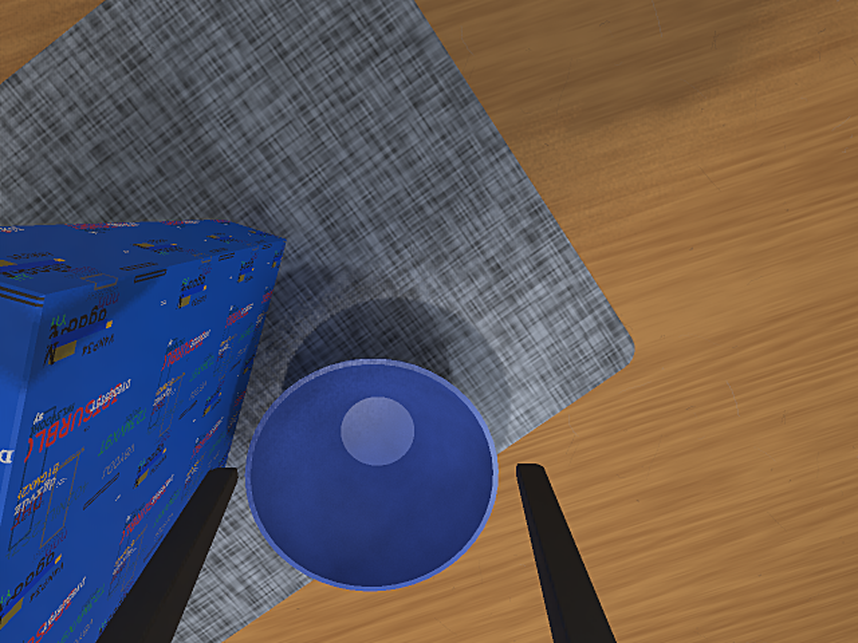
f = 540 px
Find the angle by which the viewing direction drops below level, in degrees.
around 78 degrees
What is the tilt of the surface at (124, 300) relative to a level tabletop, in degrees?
around 90 degrees
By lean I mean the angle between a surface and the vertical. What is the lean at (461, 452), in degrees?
around 32 degrees
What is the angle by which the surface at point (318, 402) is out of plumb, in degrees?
around 36 degrees
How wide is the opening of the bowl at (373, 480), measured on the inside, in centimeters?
around 13.8 centimetres
